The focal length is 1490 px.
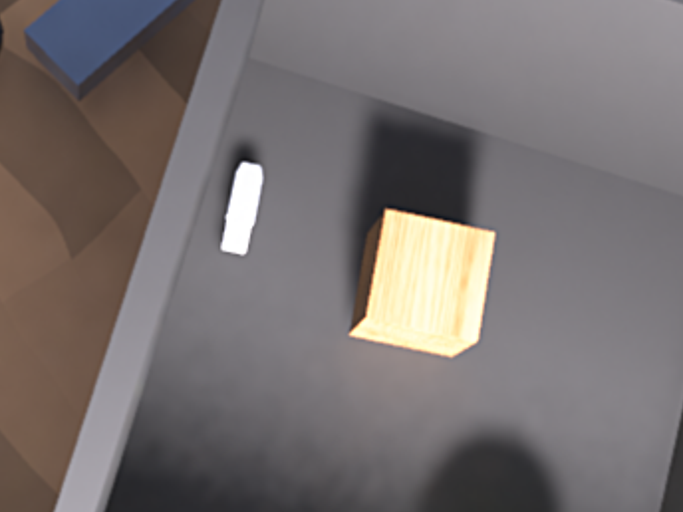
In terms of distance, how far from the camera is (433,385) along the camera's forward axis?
0.78 m

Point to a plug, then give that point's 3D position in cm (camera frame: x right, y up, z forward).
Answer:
[241,207], at (-5.2, 2.5, 76.6)

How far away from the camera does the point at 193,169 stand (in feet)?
1.83

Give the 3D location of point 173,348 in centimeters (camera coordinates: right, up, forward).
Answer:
(-8.6, -4.7, 76.1)

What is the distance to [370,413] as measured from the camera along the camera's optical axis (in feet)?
2.52

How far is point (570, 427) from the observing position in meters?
0.78

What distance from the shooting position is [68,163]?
2.541 ft

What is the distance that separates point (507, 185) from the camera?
2.641 feet

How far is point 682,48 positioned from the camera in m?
0.64

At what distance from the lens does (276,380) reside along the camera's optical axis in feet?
2.51

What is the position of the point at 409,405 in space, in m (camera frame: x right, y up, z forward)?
(0.035, -0.077, 0.773)
